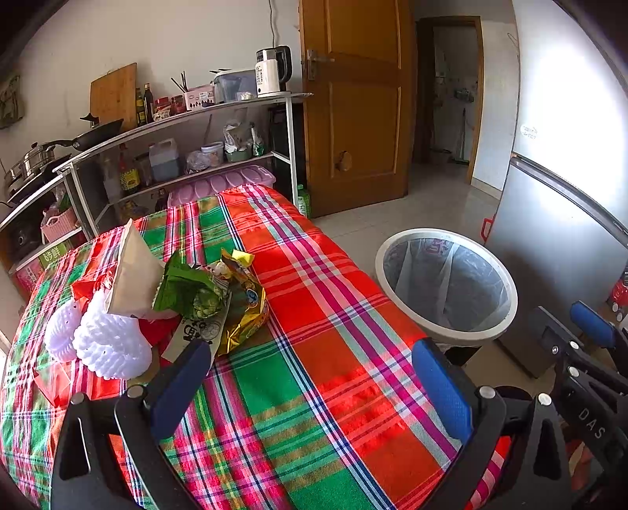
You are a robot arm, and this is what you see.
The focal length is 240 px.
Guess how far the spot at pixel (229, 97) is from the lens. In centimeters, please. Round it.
90
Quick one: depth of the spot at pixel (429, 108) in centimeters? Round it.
219
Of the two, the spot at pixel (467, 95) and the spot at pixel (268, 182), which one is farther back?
spot at pixel (467, 95)
